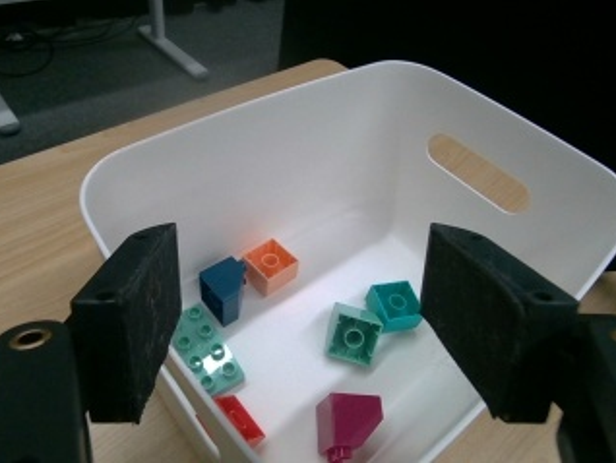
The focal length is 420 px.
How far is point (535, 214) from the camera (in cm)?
27.9
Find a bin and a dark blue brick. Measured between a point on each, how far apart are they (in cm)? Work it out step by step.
Bin: pixel (316, 163), depth ≈ 32.2 cm
Dark blue brick: pixel (225, 285), depth ≈ 29.1 cm
Difference across the image ≈ 11.2 cm
Depth difference = 32.2 - 29.1 = 3.1 cm
Distance = √(difference across the image² + depth difference²) = √(11.2² + 3.1²) = 11.6 cm
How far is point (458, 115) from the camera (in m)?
0.292
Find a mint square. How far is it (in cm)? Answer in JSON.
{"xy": [353, 334], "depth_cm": 29.7}
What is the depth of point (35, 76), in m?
1.620
